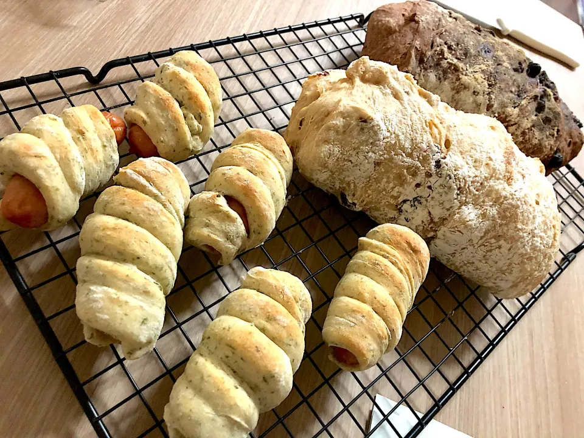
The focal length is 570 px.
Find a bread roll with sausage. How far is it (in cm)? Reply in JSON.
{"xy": [132, 256], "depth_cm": 29.9}
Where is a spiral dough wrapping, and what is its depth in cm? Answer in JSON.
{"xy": [375, 295], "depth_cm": 33.9}
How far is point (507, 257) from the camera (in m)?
0.401
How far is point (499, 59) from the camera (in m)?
0.500
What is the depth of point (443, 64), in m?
0.473
